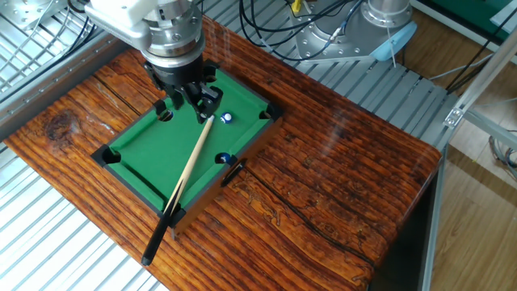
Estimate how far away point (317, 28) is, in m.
1.007
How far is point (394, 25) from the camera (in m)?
0.825
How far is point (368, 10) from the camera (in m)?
0.833
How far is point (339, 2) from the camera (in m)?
0.904
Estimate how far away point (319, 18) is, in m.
0.980
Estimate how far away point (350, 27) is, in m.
0.910
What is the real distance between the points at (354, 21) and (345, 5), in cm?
4.6
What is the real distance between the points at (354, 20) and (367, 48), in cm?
7.2
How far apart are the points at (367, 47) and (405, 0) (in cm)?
14.8
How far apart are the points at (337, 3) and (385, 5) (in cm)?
15.2
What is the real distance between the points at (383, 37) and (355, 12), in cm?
9.4
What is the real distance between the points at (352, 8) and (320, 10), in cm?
9.5
